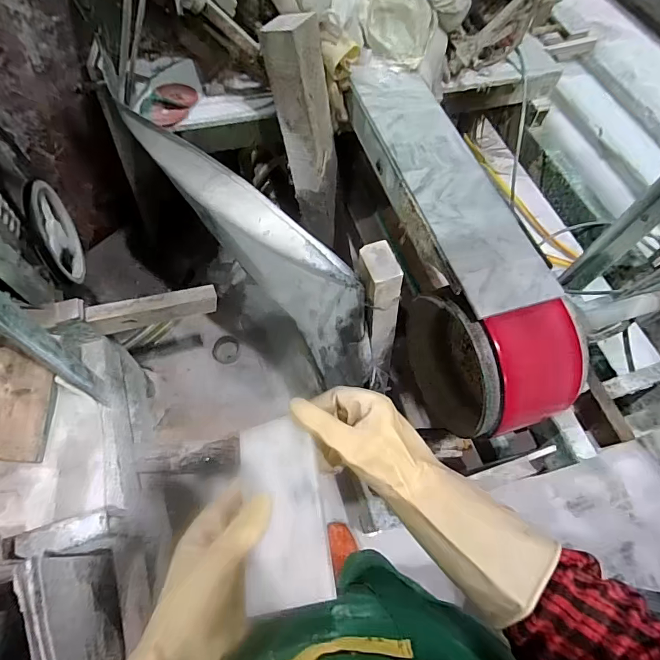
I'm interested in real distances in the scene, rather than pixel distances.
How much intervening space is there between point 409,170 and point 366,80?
0.252 meters

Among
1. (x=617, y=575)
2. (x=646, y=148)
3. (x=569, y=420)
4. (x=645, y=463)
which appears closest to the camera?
(x=569, y=420)

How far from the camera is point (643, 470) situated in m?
1.246

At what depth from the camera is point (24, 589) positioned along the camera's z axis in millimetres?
544

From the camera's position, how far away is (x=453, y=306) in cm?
64.3

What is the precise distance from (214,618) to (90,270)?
1472 millimetres

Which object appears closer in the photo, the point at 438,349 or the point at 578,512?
the point at 438,349

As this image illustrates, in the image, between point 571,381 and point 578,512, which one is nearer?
point 571,381

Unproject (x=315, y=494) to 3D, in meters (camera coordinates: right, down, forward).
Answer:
(-0.012, 0.136, 0.342)

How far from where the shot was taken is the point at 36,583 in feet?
1.837

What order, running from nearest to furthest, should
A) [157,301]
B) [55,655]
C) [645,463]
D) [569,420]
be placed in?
[55,655]
[569,420]
[157,301]
[645,463]

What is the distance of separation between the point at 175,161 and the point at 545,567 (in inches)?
35.36

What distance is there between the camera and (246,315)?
141.7 centimetres

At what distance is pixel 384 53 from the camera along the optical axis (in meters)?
0.867

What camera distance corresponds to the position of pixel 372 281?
66.0 centimetres

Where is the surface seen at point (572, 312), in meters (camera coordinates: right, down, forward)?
(0.377, -0.027, 0.643)

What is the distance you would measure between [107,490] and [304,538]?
0.629 m

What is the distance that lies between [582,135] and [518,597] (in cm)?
231.4

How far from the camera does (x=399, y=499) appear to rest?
1.141 feet

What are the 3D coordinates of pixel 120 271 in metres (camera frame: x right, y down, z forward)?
(-0.773, -0.215, 1.528)

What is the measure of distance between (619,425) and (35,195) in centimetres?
125.6

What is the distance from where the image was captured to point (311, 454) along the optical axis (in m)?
0.359

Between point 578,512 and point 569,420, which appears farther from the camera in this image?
point 578,512
